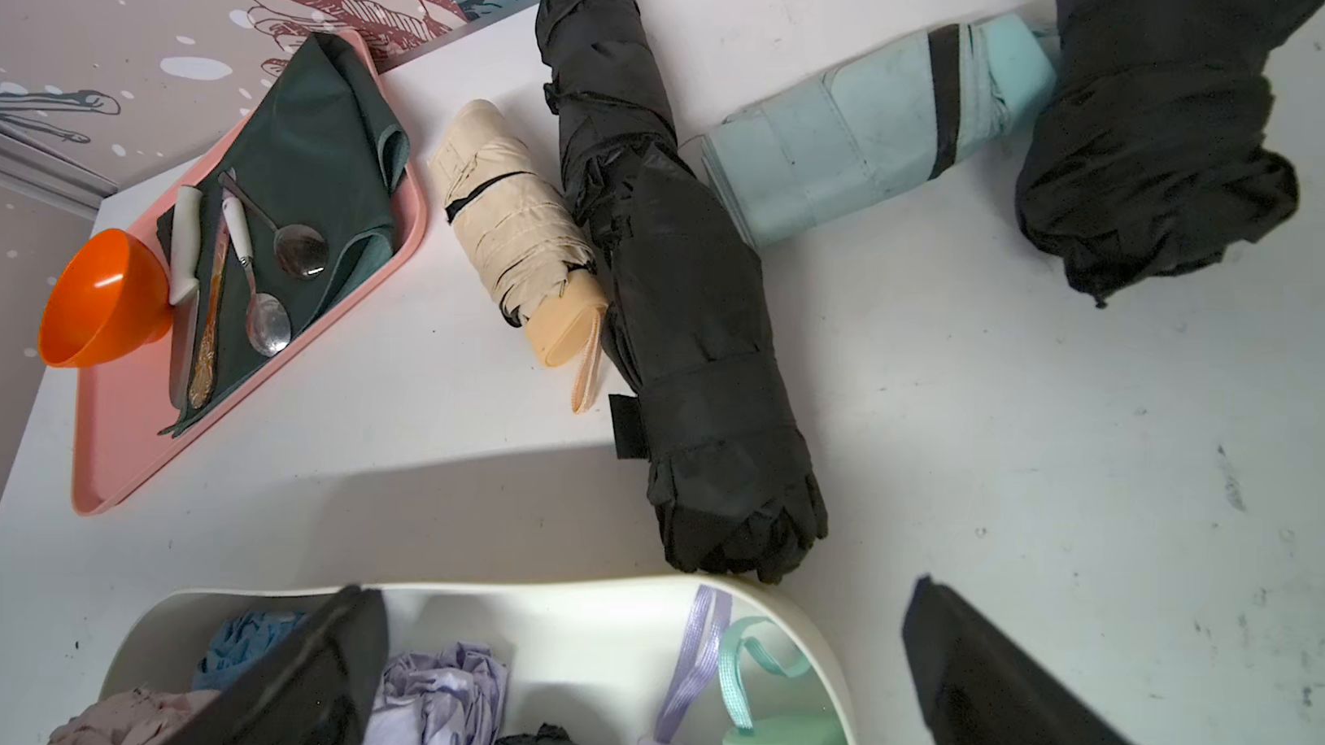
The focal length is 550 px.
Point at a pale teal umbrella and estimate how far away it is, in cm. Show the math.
Position in the image: (853, 148)
Opposite edges: (853, 57), (909, 189)
Apparent size = √((909 − 853)² + (189 − 57)²) = 143 px
Physical size ≈ 6.7 cm
Depth = focal length × physical size ÷ apparent size = 550 × 6.7 ÷ 143 = 25.8 cm
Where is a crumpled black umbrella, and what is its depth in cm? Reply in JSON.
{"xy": [1174, 71], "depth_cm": 18.8}
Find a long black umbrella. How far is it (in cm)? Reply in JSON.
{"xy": [690, 323], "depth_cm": 23.7}
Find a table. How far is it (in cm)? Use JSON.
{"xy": [1040, 408], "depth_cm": 22.7}
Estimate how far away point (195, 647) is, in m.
0.297
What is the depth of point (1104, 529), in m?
0.208
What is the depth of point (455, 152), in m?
0.347
